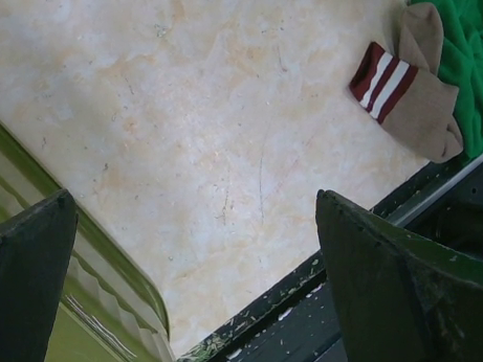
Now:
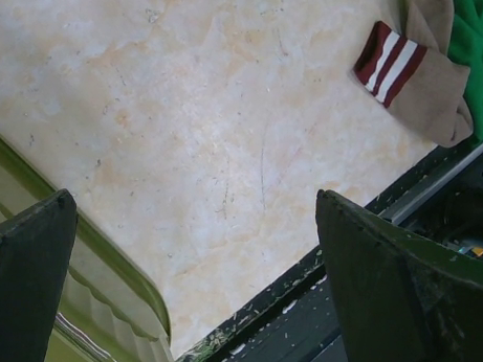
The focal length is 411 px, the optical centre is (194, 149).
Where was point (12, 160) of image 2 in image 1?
[24, 161]
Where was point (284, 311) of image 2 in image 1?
[280, 318]
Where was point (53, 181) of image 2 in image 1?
[63, 182]
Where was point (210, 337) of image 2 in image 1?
[207, 341]
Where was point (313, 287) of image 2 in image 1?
[309, 295]
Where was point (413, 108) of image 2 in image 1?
[405, 124]
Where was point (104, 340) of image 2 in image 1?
[110, 323]
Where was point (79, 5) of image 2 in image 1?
[93, 19]
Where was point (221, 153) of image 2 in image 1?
[222, 161]
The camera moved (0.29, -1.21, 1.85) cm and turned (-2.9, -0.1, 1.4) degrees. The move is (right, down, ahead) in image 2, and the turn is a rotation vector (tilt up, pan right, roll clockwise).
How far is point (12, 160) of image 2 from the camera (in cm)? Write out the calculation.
Match in image 1: (24, 161)
Lens distortion: small
Corrected for the turn = (24, 161) rotated by (2.9, 0.1, -1.4) degrees = (25, 144)
Parallax in y = 144 − 160 = -16 px
Pixels from centre = 144 − 149 = -5 px
Depth = (focal length × move down − pixels from centre × move ahead) ÷ parallax = (411 × (-1.21) − (-5) × 1.85) ÷ (-16) = (-497.31 − (-9.25)) ÷ (-16) = -488.06 ÷ (-16) = 30.5 cm
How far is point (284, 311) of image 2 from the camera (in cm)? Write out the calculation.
Match in image 1: (280, 318)
Lens distortion: small
Corrected for the turn = (280, 318) rotated by (2.9, 0.1, -1.4) degrees = (283, 292)
Parallax in y = 292 − 311 = -19 px
Pixels from centre = 292 − 149 = 143 px
Depth = (focal length × move down − pixels from centre × move ahead) ÷ parallax = (411 × (-1.21) − 143 × 1.85) ÷ (-19) = (-497.31 − 264.55) ÷ (-19) = -761.86 ÷ (-19) = 40.1 cm
